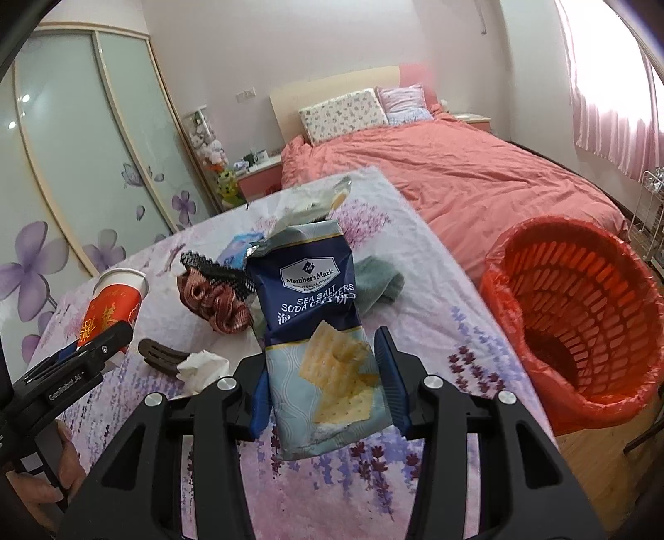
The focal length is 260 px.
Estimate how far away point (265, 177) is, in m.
1.884
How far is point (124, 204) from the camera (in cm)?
108.5
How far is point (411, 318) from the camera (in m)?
0.201
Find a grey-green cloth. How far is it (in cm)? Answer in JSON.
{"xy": [378, 287], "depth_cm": 19.8}
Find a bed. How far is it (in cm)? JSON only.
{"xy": [457, 175], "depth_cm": 94.2}
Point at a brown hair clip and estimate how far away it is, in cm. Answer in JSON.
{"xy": [160, 357], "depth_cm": 21.9}
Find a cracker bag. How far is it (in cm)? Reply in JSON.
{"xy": [316, 324], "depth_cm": 9.8}
